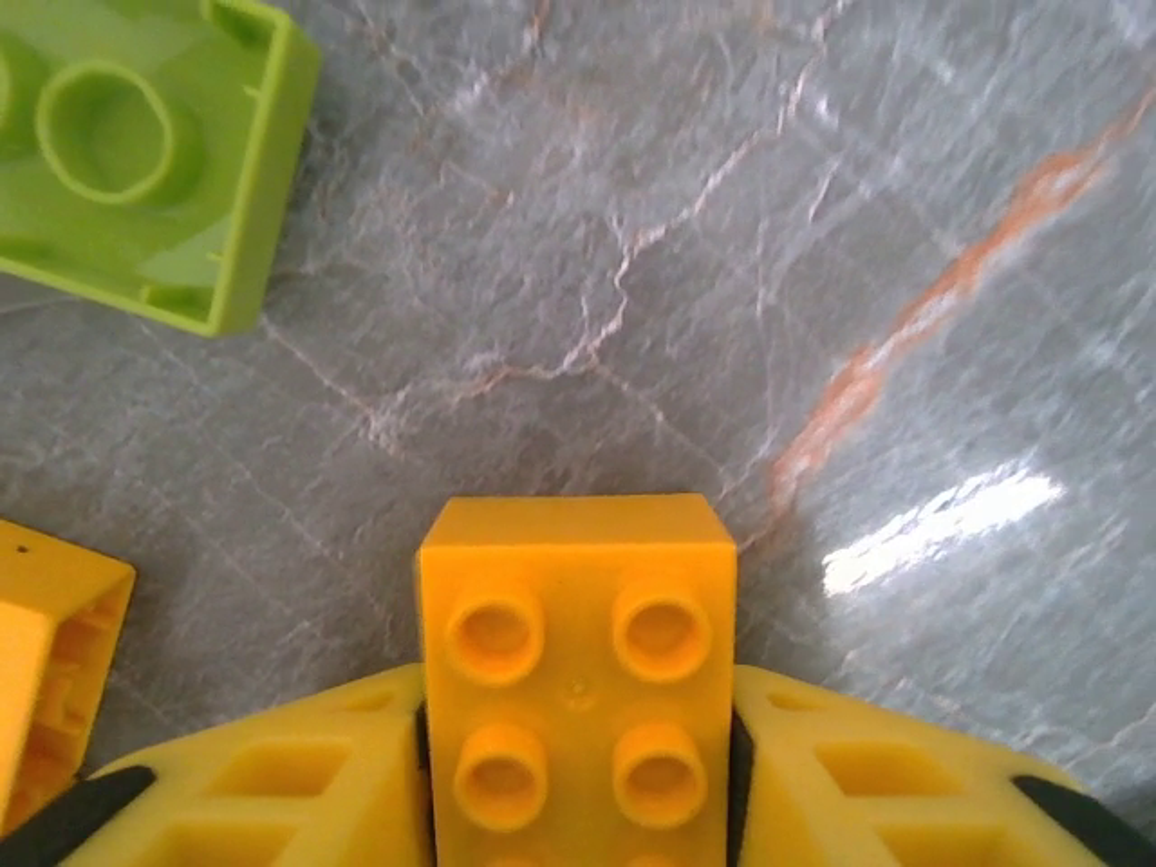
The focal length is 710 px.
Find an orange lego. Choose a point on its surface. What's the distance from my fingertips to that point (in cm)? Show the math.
Where the fingertips would meet: at (578, 698), depth ≈ 9.4 cm
Orange lego: at (580, 613), depth ≈ 7.1 cm
Forward = object depth - fingertip depth = 7.1 - 9.4 = -2.3 cm
Right of the fingertips ≈ 0.0 cm
Down from the fingertips ≈ -1.7 cm
Straight-line distance = √(forward² + right² + down²) = √((-2.3)² + 0.0² + (-1.7)²) = 2.9 cm
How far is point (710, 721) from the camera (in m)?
0.072
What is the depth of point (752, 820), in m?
0.071
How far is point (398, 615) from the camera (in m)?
0.092
